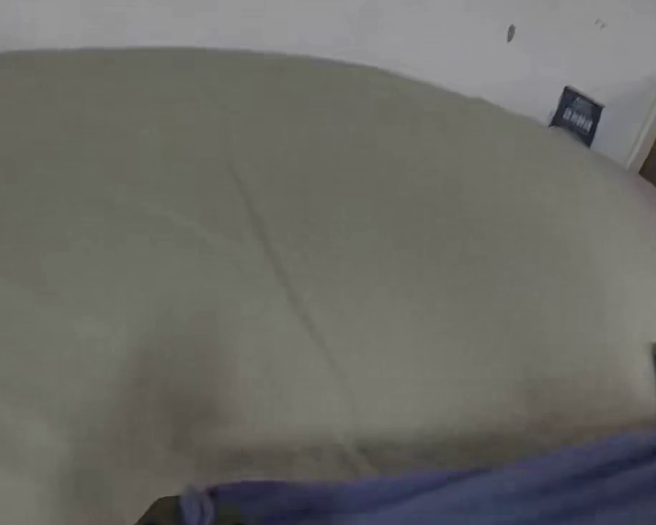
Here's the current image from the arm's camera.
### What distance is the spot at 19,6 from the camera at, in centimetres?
Around 60 centimetres.

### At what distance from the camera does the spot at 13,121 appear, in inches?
Around 14 inches.

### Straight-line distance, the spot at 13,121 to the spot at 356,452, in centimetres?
Around 50 centimetres.

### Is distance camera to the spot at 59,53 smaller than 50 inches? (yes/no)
Yes.

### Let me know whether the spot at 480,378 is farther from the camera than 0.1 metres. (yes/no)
Yes.

